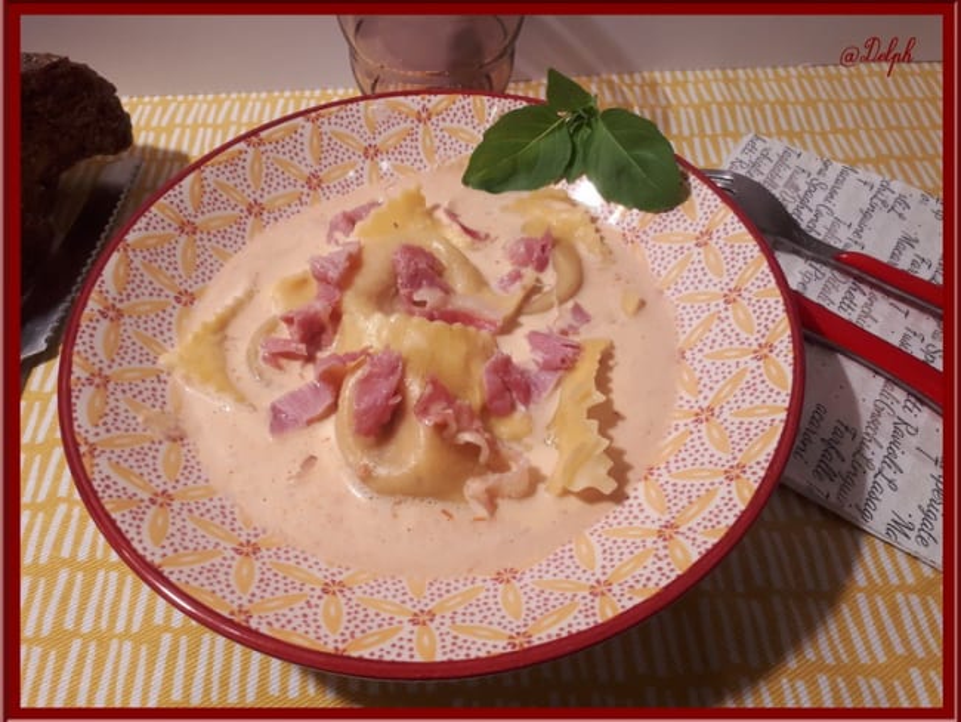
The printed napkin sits forty centimetres from the camera.
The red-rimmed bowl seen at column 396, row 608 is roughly twenty-two centimetres across.
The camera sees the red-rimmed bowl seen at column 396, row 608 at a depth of thirty-four centimetres.
